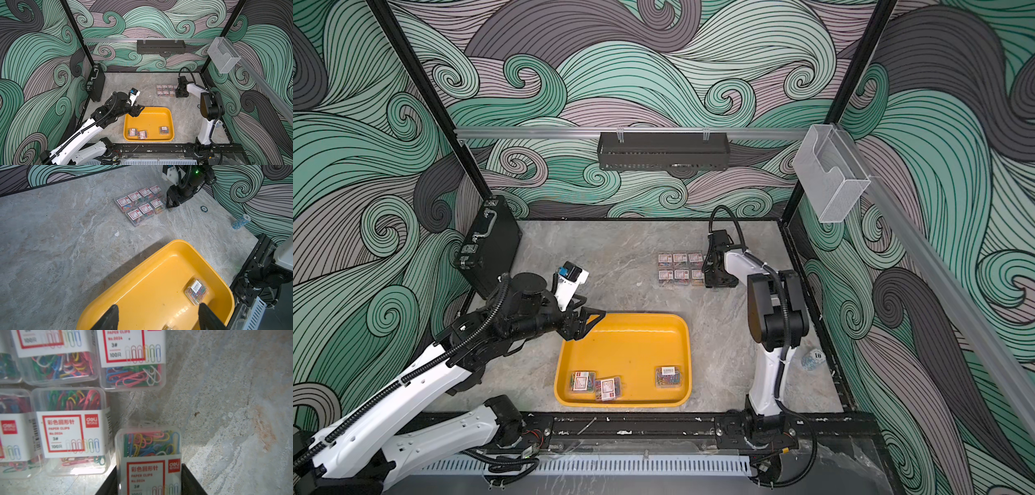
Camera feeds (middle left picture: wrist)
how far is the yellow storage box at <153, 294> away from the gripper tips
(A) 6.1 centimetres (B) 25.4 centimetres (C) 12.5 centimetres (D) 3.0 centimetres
B
